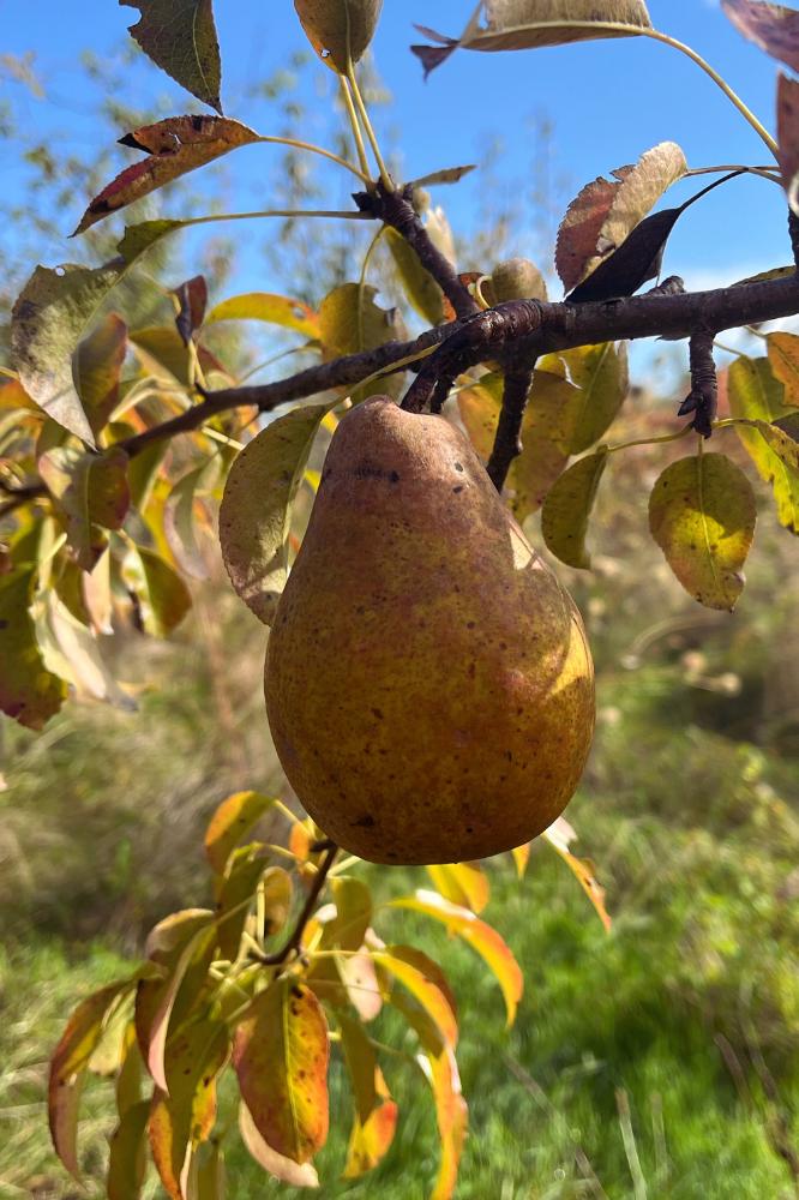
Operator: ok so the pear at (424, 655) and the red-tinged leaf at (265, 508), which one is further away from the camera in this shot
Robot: red-tinged leaf
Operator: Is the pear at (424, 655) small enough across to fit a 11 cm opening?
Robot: yes
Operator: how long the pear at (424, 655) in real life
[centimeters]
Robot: 9.1
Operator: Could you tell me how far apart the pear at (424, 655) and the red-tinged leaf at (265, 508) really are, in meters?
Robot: 0.070
